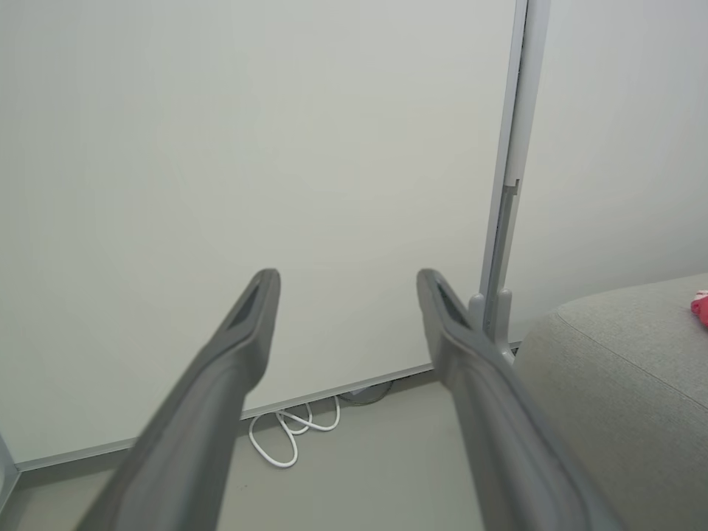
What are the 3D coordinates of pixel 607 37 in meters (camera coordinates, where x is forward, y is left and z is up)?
(0.695, -0.522, 0.471)

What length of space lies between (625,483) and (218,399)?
0.558m

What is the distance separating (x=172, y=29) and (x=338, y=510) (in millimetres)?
786

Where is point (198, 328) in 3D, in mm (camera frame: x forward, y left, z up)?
(635, 272, -110)

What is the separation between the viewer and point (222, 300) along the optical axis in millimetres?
630

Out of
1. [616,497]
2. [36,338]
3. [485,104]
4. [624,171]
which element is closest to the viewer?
[616,497]

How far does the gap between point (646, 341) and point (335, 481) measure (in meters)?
0.556

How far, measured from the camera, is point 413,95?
61.5 centimetres

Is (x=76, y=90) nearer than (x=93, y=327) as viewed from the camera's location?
Yes

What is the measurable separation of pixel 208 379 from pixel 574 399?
0.563 metres

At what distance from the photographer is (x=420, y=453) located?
2.385ft

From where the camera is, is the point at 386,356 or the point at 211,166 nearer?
the point at 211,166

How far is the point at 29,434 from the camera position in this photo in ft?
1.966

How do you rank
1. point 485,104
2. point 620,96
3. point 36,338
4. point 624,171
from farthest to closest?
1. point 624,171
2. point 620,96
3. point 485,104
4. point 36,338

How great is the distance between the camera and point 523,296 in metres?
0.897

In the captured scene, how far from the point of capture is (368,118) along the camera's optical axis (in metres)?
0.603

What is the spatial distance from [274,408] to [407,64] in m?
0.699

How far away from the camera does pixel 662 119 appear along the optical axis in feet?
2.704

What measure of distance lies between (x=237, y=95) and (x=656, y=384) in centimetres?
67.0

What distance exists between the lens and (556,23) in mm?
650

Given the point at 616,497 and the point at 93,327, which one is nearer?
the point at 616,497

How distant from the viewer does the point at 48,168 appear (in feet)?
1.574

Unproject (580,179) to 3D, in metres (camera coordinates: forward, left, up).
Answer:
(0.811, -0.525, 0.199)
